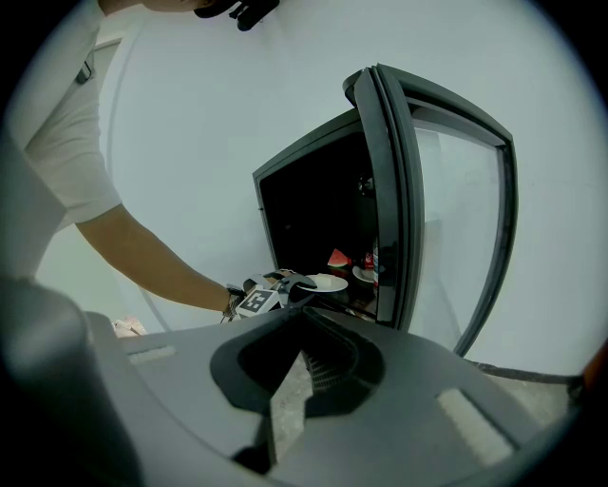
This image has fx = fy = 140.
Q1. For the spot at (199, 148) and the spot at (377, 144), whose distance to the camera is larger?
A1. the spot at (199, 148)

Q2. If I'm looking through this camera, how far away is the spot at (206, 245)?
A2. about 54.8 cm

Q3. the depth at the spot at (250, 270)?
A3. about 67.6 cm

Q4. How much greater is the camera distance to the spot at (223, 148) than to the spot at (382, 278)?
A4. about 38.4 cm

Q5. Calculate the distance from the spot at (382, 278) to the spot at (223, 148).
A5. about 74.9 cm

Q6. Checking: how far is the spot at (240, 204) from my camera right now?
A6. about 61.8 cm

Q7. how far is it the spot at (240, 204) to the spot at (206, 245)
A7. about 23.7 cm

